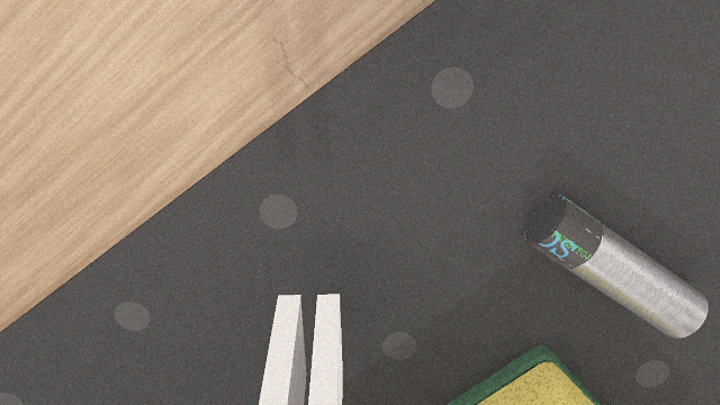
Input: I'd like the distance from the camera to the battery at x=615, y=267. Measure in m.
Output: 0.146 m
Input: Work out how far point x=200, y=225 is from the camera's viewpoint. Measure in m.
Output: 0.157 m
Input: How long would a straight line from point x=428, y=23 to the battery at x=615, y=267 be in m?
Output: 0.074 m
Input: How much larger is the depth of point x=700, y=240 than that of point x=428, y=23 in m?
Output: 0.023 m
Input: Check which of point x=596, y=43 and point x=239, y=331 is farther from the camera.
Output: point x=239, y=331
